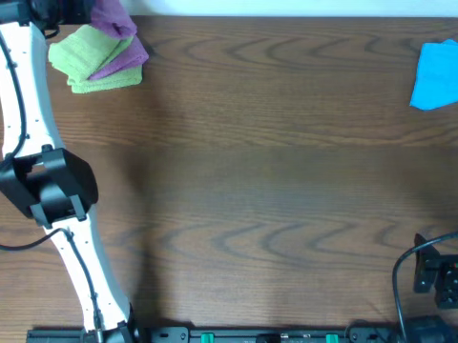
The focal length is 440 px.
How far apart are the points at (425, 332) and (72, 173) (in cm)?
57.3
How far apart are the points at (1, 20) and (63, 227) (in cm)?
28.1
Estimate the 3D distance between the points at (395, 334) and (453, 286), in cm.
22.3
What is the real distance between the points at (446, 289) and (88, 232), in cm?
48.0
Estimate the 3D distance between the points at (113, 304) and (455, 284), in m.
0.483
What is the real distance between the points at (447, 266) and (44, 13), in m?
0.624
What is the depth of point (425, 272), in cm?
53.6
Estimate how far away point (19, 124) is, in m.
0.538
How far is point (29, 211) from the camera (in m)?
0.584
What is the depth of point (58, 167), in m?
0.531
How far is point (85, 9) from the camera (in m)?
0.721
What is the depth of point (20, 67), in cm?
55.0
